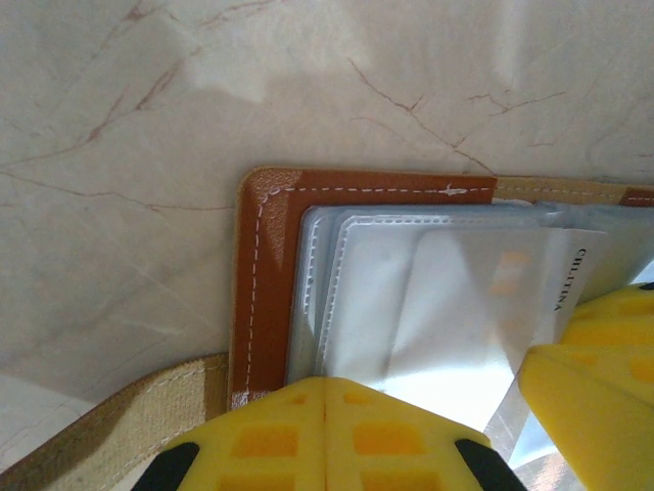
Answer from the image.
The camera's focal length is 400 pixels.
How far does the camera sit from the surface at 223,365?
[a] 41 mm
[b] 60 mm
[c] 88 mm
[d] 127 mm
[c]

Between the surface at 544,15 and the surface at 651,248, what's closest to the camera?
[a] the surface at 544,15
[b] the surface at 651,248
[a]

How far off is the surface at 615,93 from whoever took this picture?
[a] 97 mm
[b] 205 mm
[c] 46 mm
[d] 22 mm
[a]

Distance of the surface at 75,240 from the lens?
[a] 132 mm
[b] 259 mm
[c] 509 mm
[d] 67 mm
[d]

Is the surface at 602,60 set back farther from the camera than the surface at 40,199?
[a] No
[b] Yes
[b]

